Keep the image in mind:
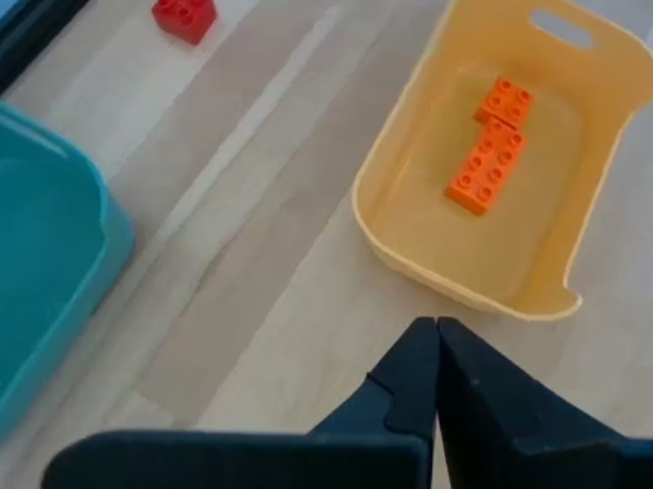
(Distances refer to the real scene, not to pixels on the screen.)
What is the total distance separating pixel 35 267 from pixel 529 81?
1.244 ft

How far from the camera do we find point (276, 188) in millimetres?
361

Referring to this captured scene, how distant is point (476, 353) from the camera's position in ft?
0.267

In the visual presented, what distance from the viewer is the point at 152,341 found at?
0.334m

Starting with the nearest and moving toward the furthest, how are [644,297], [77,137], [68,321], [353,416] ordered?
[353,416], [68,321], [644,297], [77,137]

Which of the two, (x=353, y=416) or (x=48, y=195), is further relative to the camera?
(x=48, y=195)

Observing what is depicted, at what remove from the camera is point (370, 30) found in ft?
1.293

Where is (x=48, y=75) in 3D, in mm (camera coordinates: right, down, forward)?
(-200, -123, 384)

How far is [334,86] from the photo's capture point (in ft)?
1.251

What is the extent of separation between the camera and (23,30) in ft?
1.240

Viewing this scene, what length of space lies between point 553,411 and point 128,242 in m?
0.314

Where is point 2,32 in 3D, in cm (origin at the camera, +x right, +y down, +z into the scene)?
(-22.6, -14.9, 37.5)

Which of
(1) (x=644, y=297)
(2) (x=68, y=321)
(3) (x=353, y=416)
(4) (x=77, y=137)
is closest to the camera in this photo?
(3) (x=353, y=416)

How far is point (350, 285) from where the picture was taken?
342mm

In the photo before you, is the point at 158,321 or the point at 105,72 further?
the point at 105,72

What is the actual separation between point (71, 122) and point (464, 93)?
0.955 feet

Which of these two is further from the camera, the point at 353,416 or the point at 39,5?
the point at 39,5

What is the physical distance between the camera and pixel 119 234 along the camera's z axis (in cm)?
30.8

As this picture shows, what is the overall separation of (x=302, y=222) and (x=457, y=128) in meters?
0.139

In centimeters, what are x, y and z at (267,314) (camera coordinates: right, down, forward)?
(-3.9, 4.8, 33.8)

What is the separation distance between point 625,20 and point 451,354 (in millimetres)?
446

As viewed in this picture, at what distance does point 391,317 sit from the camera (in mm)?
335

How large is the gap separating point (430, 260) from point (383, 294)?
0.041 meters
